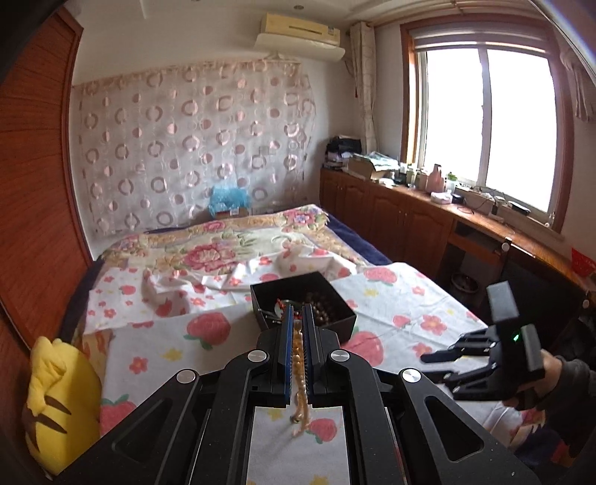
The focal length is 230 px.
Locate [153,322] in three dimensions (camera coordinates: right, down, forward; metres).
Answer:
(-0.263, 0.126, 0.345)

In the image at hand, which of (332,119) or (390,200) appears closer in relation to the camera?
(390,200)

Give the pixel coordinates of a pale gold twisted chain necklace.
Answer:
(300, 373)

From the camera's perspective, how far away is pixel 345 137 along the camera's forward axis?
203.9cm

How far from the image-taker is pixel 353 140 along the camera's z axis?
205.3 cm

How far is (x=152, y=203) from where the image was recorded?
1.71 meters

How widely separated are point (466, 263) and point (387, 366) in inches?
65.19

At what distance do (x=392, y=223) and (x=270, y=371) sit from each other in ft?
5.64

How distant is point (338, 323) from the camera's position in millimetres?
304

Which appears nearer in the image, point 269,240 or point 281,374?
point 281,374

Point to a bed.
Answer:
(231, 254)

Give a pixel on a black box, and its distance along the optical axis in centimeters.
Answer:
[328,315], 36.5 centimeters

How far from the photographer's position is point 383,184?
1641 mm

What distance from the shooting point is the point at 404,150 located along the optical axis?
1763 millimetres

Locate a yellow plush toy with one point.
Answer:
(60, 392)

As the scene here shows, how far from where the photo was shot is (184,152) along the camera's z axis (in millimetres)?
1660

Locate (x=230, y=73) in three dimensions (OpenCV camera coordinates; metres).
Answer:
(-0.587, -1.573, 1.484)

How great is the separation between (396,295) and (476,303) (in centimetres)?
143.7

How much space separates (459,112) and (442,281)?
1.39 m

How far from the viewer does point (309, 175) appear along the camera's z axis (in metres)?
2.28

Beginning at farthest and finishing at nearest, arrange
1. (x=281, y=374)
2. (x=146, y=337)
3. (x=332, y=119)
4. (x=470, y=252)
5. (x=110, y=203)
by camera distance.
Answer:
(x=332, y=119)
(x=110, y=203)
(x=470, y=252)
(x=146, y=337)
(x=281, y=374)
